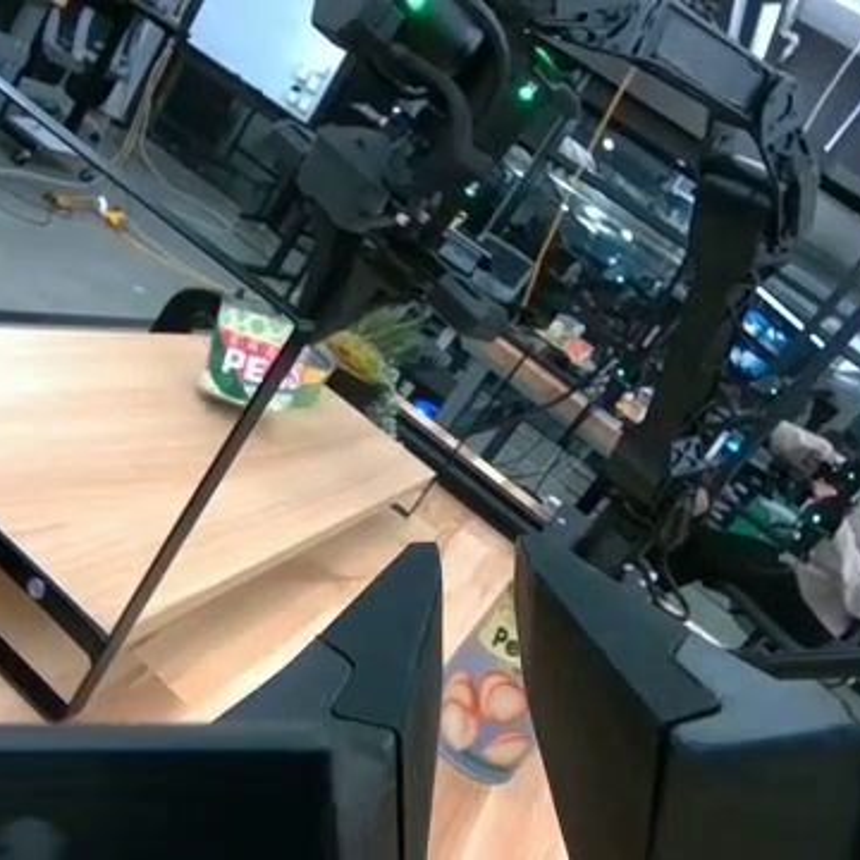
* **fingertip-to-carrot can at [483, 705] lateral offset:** Right: 1.2in.
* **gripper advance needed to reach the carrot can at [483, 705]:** 9.3in.
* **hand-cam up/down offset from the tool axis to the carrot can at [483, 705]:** Down: 8.5in.
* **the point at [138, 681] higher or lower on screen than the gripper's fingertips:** Lower.
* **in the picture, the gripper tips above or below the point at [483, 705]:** Above.
